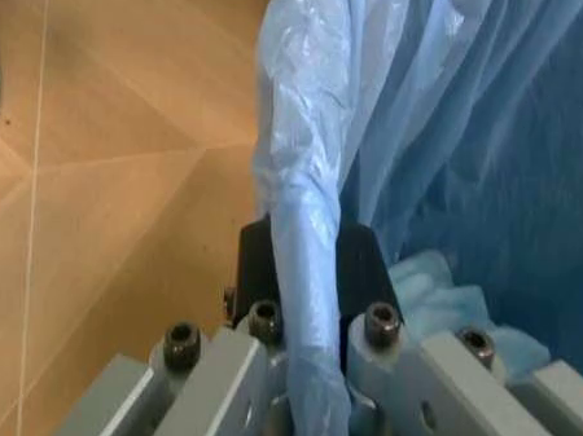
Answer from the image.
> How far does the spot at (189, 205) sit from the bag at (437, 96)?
about 34.5 centimetres
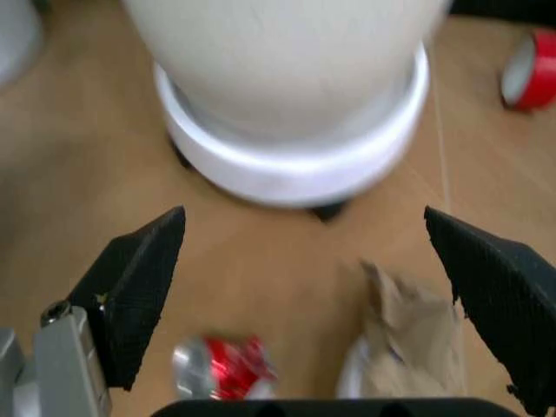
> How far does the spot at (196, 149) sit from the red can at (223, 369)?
about 19.2 centimetres
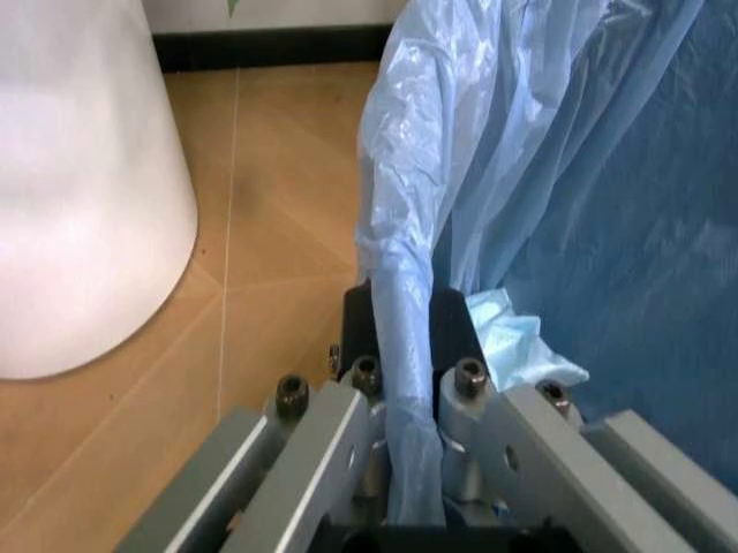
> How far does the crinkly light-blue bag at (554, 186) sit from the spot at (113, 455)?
about 49.2 centimetres
